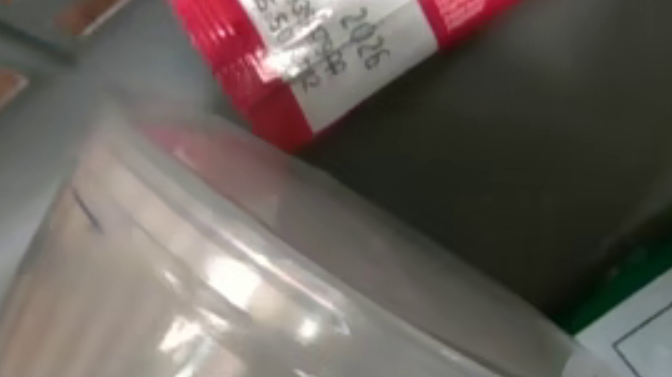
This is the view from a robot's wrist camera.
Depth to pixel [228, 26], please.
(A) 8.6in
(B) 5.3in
B
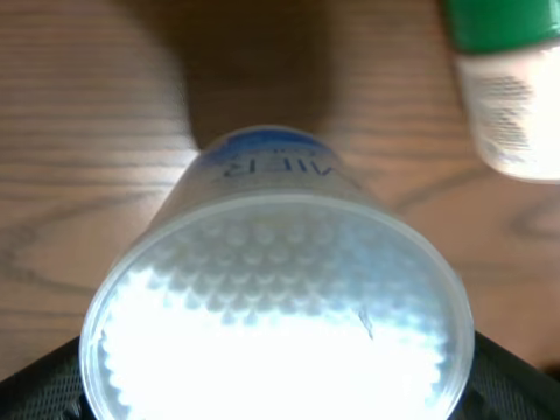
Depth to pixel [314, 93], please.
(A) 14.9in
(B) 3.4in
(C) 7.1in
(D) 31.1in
C
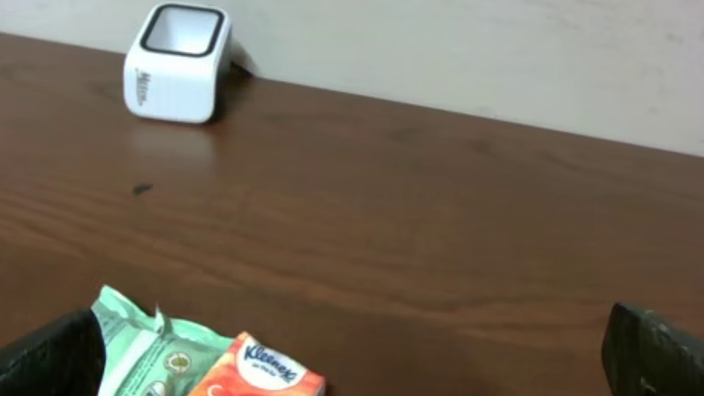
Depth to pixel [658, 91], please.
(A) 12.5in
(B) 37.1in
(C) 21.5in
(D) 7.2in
C
